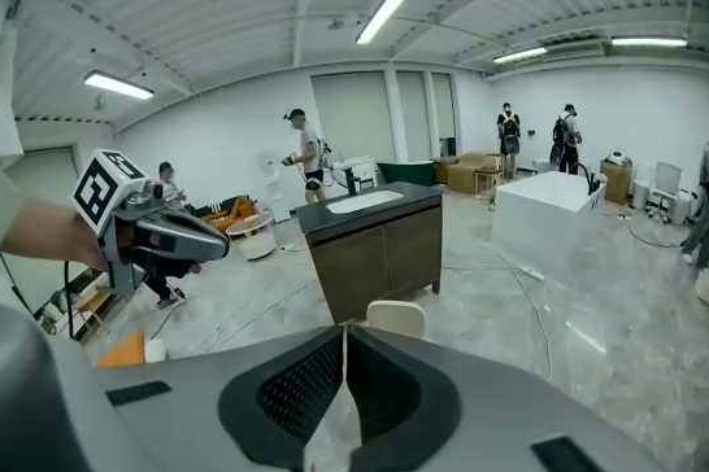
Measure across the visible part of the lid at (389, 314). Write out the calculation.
True span ≈ 18.4 cm
Edge pixels: (366, 310), (425, 322)
Span in pixels = √((425 − 366)² + (322 − 310)²) = 60 px
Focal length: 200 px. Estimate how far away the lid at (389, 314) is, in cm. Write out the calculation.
Depth = focal length × true span / span in pixels = 200 × 18.4 / 60 = 61.3 cm
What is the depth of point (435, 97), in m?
3.922
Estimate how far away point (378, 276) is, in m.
1.081
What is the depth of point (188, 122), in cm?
281.3
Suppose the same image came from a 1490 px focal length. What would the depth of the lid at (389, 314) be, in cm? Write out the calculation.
Depth = focal length × true span / span in pixels = 1490 × 18.4 / 60 = 456.9 cm
